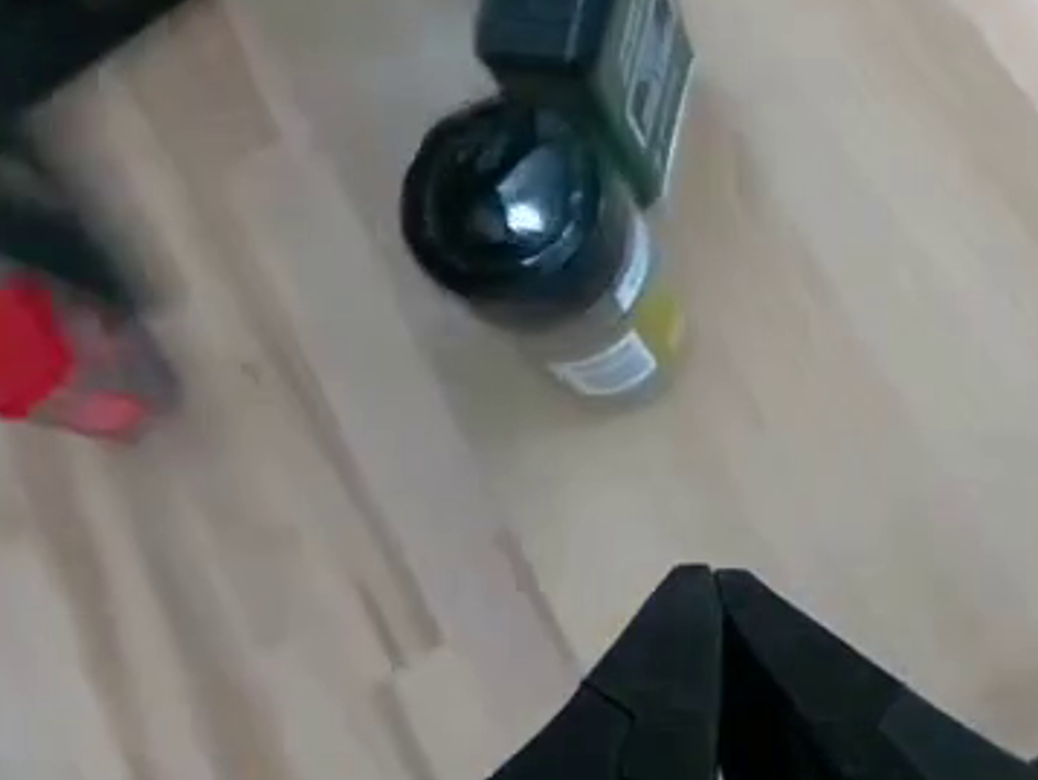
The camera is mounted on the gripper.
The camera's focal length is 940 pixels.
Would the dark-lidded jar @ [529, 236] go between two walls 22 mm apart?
No.
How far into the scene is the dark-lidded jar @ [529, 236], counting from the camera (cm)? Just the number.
18.4
